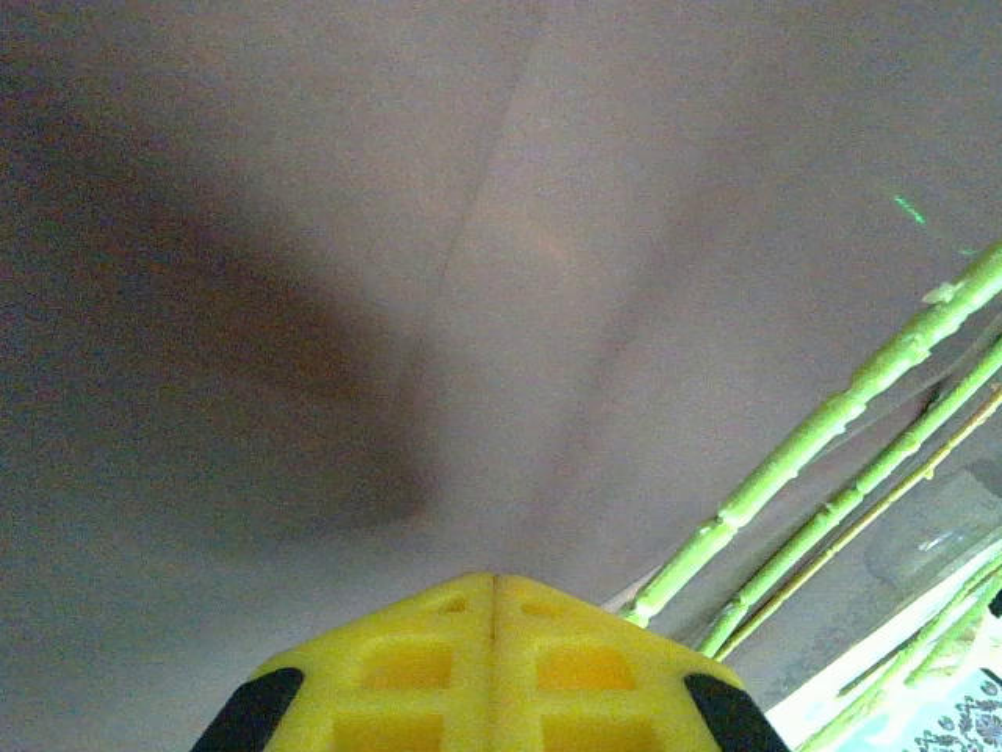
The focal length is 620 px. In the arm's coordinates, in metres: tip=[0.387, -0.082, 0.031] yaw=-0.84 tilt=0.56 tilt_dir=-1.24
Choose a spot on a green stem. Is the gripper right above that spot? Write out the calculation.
Green stem: pixel (910, 442)
Spot straight below the gripper: (446, 528)
Offset right in the image ≈ 0.151 m
Offset up in the image ≈ -0.044 m, after correcting for the viewing angle (in raw pixels, the point is above the landing spot)
Image right, in the arm's axes = (cos(yaw), sin(yaw)) = (cos(-0.84), sin(-0.84)) = (0.667, -0.745)
Image up, in the arm's axes = (-sin(yaw), cos(yaw)) = (0.745, 0.667)
Move = offset right × image right + offset up × image up = 0.151 × (0.667, -0.745) + (-0.044) × (0.745, 0.667) = (0.068, -0.142) m
Target = tip + move = (0.387, -0.082) + (0.068, -0.142) = (0.455, -0.224) m
Length of the move = √(0.068² + (-0.142)²) = 0.157 m
Lined up (within 0.02 m)? 0.157 ≥ 0.02, so no
